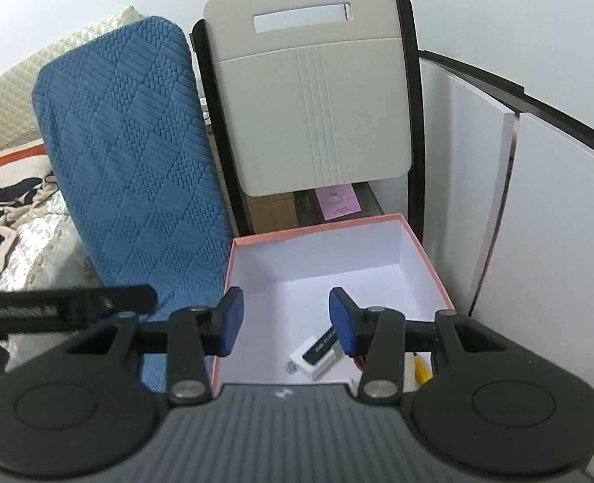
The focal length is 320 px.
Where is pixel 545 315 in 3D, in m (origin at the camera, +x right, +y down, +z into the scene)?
(0.317, 0.102, 0.319)

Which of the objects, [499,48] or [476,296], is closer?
[499,48]

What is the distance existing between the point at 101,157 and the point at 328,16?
1.504 ft

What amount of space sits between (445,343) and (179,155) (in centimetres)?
51.6

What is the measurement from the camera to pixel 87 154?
498 mm

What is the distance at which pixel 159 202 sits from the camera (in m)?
0.55

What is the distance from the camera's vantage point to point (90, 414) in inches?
1.74

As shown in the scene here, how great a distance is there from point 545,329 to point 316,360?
1.055ft

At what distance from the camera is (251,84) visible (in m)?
0.44

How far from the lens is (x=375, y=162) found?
0.51 metres

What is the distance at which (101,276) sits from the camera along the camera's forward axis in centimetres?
65.0

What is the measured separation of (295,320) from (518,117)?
1.524 ft

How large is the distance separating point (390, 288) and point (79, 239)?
0.67 meters

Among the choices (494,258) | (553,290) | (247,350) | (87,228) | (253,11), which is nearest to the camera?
(553,290)

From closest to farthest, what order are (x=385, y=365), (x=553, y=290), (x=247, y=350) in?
(x=385, y=365)
(x=553, y=290)
(x=247, y=350)

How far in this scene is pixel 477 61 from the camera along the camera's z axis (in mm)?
375

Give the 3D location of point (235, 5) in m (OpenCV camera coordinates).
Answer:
(-0.089, -0.341, 0.376)

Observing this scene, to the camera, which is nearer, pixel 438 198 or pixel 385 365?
pixel 385 365

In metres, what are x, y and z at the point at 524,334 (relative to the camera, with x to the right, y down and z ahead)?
(0.326, 0.141, 0.372)

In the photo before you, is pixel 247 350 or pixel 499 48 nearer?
pixel 499 48

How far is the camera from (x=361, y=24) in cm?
39.3

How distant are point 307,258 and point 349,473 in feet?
1.82

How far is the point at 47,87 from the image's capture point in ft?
1.38
